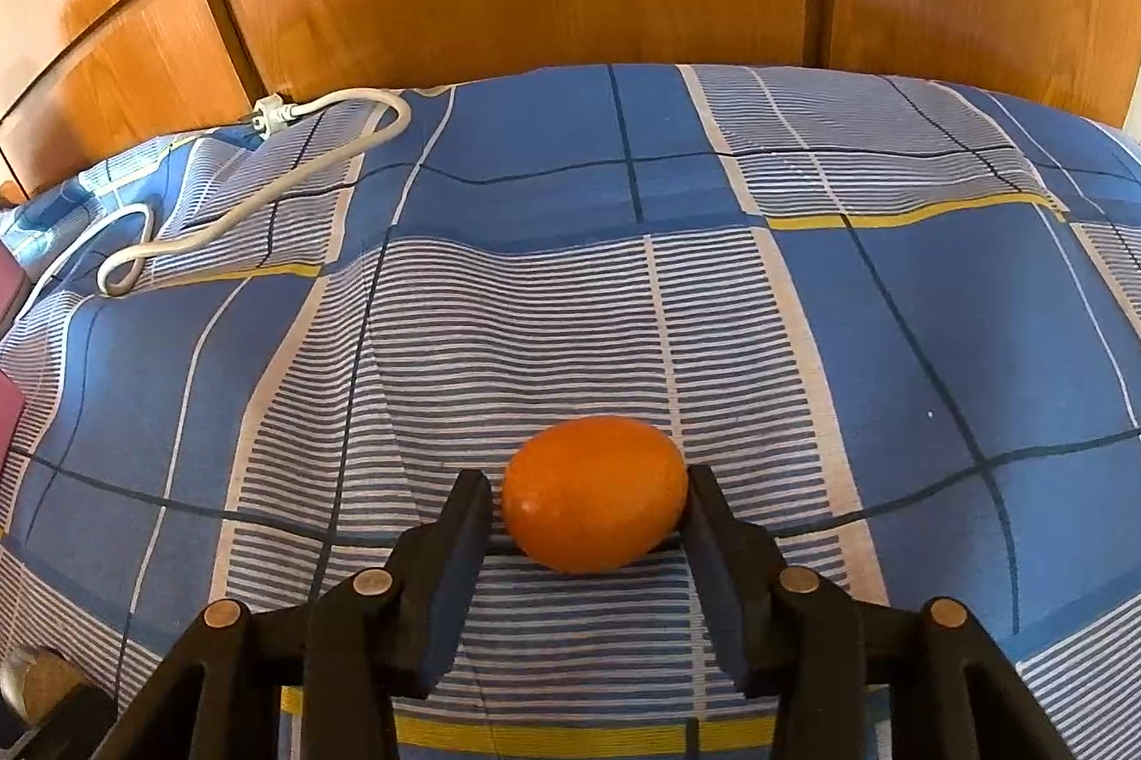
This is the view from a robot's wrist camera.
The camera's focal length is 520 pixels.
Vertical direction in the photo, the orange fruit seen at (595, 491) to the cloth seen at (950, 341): up.
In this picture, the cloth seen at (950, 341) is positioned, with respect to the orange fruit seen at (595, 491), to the right.
